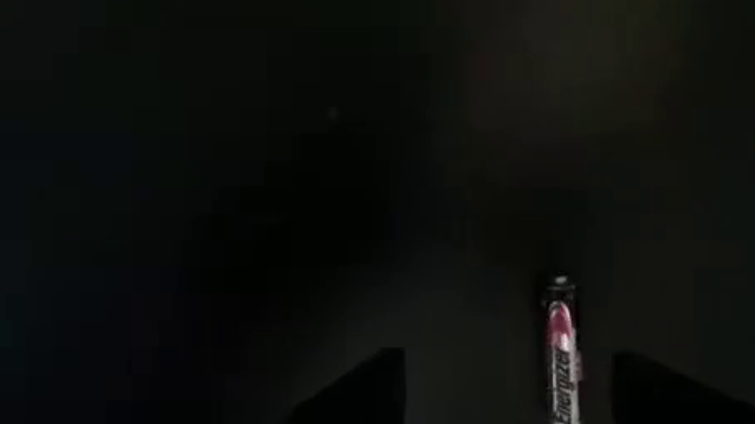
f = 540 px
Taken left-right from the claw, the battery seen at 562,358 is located 1.8 centimetres to the right.
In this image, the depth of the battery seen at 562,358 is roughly 14.5 centimetres.
